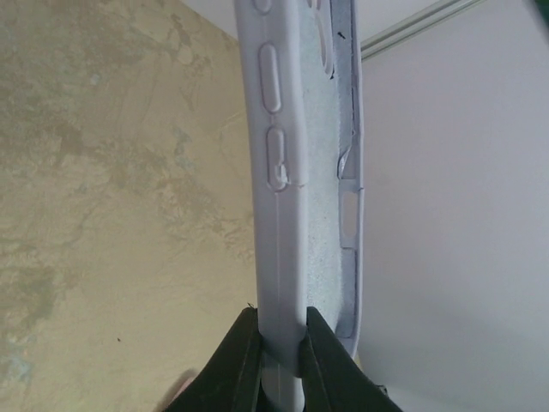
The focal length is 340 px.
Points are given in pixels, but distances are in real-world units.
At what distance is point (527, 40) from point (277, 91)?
75.6 cm

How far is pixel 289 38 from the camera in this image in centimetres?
6.2

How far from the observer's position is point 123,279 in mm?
297

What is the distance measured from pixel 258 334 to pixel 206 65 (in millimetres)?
504

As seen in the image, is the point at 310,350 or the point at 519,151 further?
the point at 519,151

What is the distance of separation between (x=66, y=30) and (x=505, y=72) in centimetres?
70.1

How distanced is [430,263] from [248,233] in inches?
16.41

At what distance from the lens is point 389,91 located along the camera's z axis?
72.0 centimetres

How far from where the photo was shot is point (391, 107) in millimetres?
718

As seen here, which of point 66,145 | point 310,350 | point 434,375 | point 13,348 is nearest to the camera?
point 310,350

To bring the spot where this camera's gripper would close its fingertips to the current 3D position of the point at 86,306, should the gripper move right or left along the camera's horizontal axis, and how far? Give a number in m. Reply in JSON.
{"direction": "left", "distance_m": 0.152}

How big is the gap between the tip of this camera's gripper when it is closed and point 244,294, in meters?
0.35

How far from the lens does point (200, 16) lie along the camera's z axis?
0.53 meters

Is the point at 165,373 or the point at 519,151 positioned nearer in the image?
the point at 165,373

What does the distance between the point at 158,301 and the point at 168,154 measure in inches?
6.60

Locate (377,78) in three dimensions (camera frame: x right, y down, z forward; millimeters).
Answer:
(222, -282, 732)

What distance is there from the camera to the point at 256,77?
6.4 cm

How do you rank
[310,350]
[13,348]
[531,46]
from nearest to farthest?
[310,350], [13,348], [531,46]

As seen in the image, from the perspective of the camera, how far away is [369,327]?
0.75 meters

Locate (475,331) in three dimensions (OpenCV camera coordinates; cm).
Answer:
(38.9, 24.2, 64.5)

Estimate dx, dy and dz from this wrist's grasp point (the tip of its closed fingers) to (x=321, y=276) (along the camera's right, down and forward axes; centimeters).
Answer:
(1.5, -0.8, 2.6)

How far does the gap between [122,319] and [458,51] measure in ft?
2.41

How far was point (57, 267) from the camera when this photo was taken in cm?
25.4

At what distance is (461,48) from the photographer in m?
0.65

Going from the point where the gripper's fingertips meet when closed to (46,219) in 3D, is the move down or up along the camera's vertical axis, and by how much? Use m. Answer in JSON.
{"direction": "up", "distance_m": 0.024}

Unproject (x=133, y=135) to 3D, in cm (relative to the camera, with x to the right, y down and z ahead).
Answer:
(-15.0, -7.6, 35.3)

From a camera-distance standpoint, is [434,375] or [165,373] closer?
[165,373]
